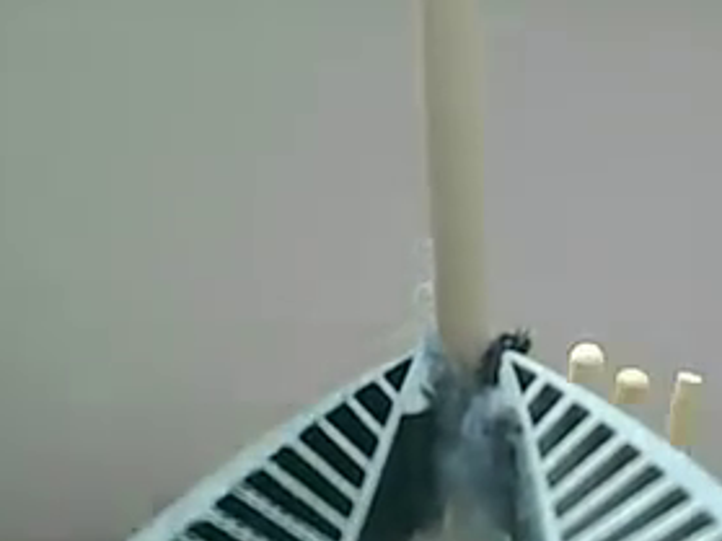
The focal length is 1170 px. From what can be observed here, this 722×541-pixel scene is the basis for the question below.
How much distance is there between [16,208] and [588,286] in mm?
178

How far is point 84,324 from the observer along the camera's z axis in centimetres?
36.4

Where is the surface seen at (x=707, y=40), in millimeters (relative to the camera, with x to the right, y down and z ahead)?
(103, -68, 336)

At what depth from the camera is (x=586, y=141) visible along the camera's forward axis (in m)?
0.35

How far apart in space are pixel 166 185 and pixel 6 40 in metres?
0.06

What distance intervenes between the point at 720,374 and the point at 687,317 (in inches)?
1.23

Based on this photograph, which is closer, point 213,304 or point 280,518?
point 280,518

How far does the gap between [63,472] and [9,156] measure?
11.3cm

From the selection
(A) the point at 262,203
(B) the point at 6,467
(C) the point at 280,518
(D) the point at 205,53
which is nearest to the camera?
(C) the point at 280,518

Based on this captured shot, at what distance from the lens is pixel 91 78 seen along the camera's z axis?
12.65 inches

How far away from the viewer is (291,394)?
388mm

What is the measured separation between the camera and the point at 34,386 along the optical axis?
0.37m

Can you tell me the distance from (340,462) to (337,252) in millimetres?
248

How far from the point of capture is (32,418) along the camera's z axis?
0.38m

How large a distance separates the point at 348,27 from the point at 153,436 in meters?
0.15

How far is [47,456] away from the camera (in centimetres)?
38.8

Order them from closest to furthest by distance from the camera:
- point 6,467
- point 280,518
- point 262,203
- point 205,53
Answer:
point 280,518
point 205,53
point 262,203
point 6,467

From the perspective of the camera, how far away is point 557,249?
0.37m

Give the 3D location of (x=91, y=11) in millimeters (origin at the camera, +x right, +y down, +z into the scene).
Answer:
(-70, -68, 310)

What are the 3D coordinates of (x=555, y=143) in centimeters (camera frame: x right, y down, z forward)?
(5.9, -3.9, 35.1)

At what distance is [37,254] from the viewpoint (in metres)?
0.35

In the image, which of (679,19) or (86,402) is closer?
(679,19)

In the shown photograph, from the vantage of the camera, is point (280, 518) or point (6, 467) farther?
point (6, 467)
